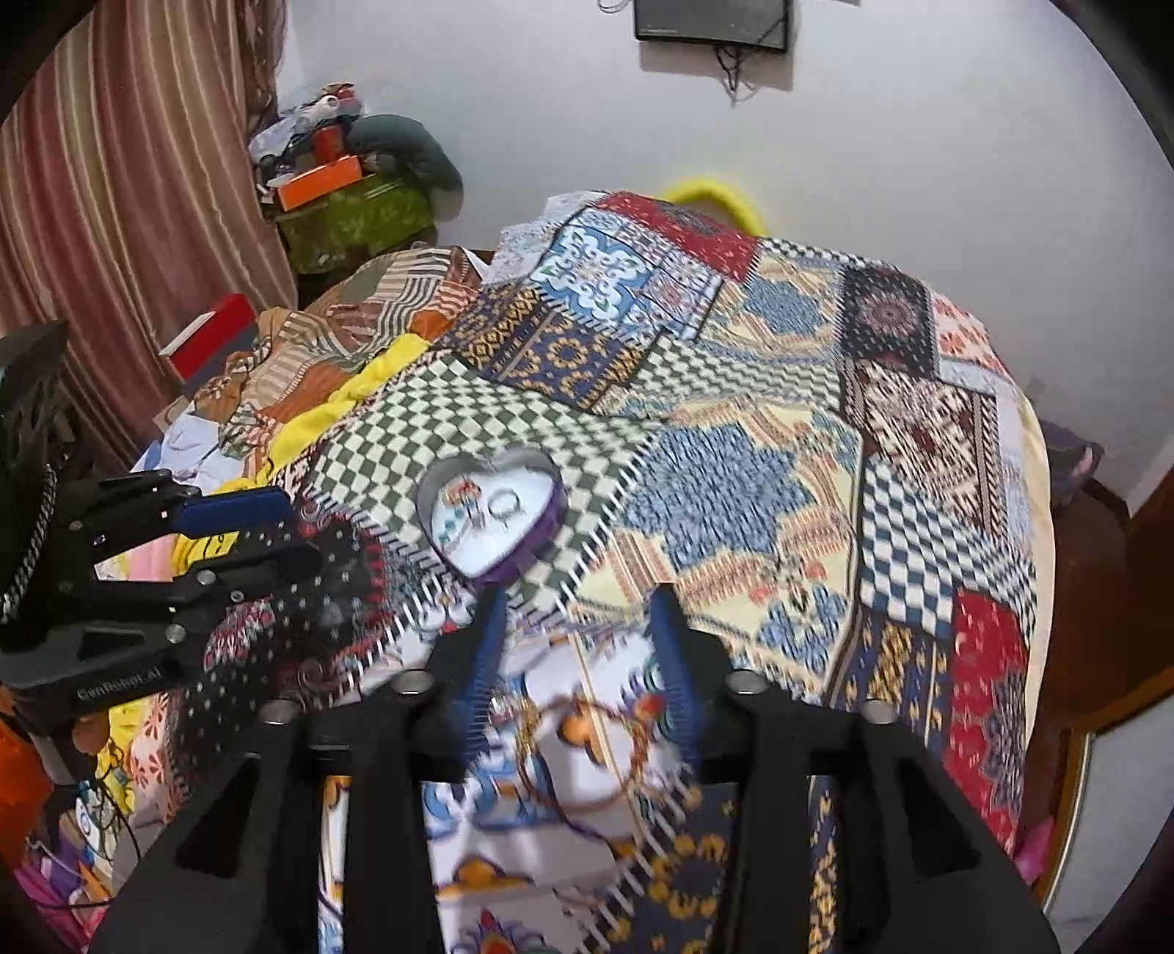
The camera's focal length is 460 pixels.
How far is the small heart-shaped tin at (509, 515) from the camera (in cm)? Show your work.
Actual span ≈ 9.9 cm
Endpoints: (421, 526), (565, 509)
Apparent span = √((565 - 421)² + (526 - 509)²) = 145 px
Depth = focal length × actual span / apparent span = 460 × 9.9 / 145 = 31.4 cm
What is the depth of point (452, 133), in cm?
119.6
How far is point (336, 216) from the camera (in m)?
1.128
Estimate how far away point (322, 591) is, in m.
0.278
